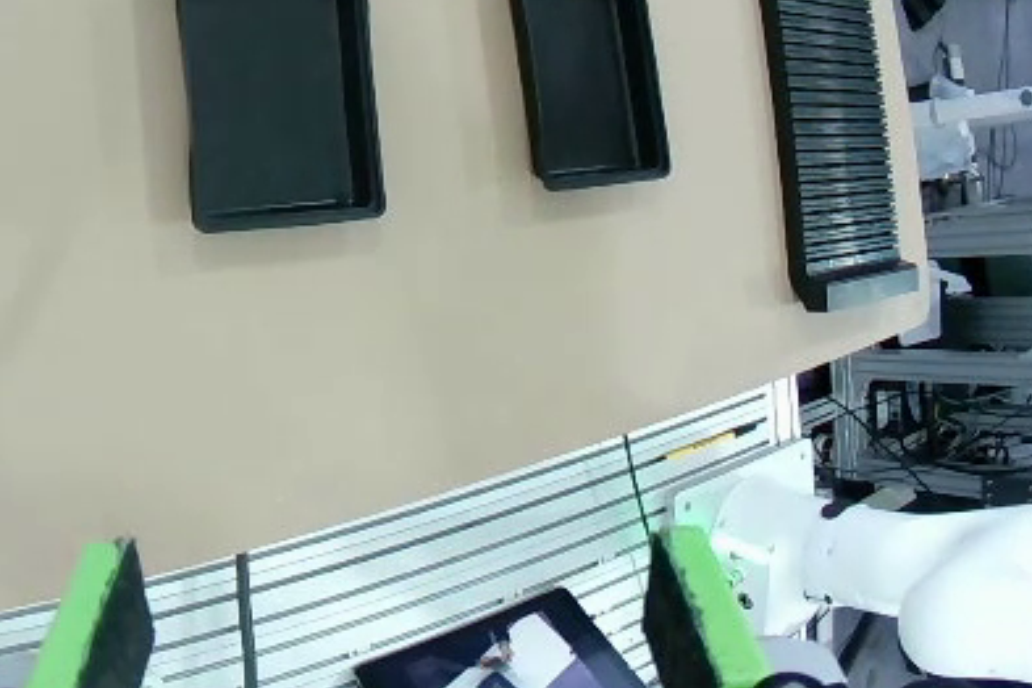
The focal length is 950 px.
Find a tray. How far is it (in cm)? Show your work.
Position in the image: (277, 59)
Opposite edges: (186, 91), (372, 76)
Size in the image = √((372 − 186)² + (91 − 76)²) = 187 px
Real size ≈ 13.3 cm
Depth = focal length × real size ÷ size in the image = 950 × 13.3 ÷ 187 = 67.6 cm
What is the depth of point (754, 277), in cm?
88.3
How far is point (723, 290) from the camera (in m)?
0.861
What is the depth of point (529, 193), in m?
0.756
